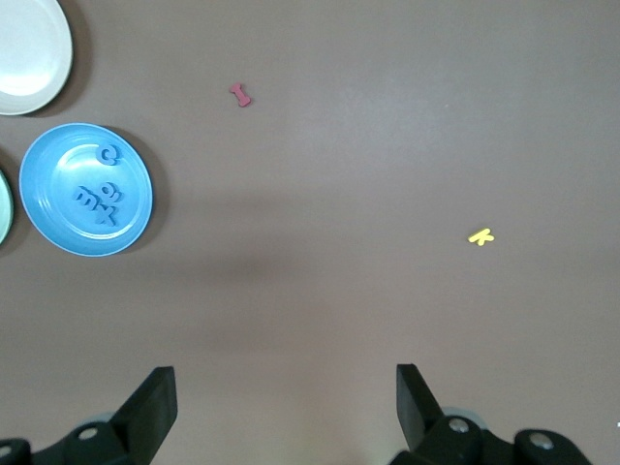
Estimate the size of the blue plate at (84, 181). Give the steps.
Real span ≈ 19.5 cm
Edge pixels: (55, 128), (116, 251)
Span in the image = √((116 - 55)² + (251 - 128)²) = 137 px
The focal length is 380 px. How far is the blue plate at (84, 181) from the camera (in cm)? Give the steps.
Distance from the camera = focal length · real span / span in the image = 380 · 19.5 / 137 = 54.1 cm
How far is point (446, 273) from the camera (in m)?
0.584
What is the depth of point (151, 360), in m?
0.631
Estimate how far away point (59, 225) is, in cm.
57.1
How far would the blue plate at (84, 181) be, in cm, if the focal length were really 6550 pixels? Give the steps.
Distance from the camera = focal length · real span / span in the image = 6550 · 19.5 / 137 = 932.3 cm
